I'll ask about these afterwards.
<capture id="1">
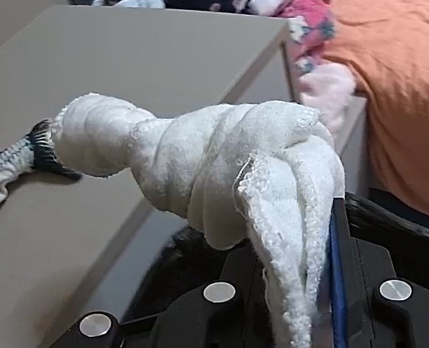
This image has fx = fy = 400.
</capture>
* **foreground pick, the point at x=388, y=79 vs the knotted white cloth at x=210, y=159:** The knotted white cloth at x=210, y=159
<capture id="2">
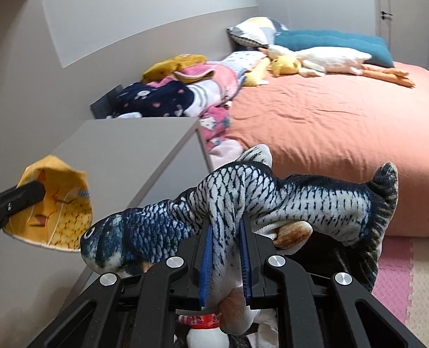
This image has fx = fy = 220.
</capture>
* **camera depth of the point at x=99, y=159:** 44.3 centimetres
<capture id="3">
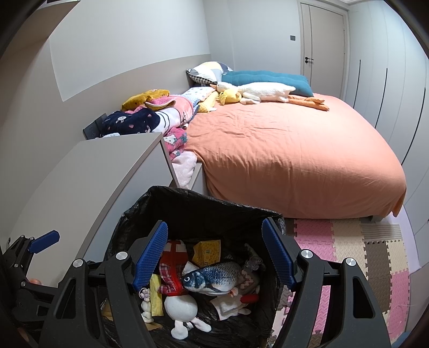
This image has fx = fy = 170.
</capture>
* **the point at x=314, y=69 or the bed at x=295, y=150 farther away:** The point at x=314, y=69
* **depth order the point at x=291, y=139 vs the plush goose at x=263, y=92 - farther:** The plush goose at x=263, y=92
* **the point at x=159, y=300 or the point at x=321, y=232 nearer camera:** The point at x=159, y=300
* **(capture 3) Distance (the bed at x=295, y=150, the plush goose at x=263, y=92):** 80.5 centimetres
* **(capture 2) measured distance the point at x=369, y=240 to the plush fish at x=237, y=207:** 8.4 centimetres
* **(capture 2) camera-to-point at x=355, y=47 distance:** 118.2 centimetres
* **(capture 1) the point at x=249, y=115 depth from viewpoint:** 12.3 centimetres
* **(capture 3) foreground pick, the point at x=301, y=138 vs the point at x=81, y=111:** The point at x=81, y=111
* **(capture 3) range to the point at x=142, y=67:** 87.0 centimetres
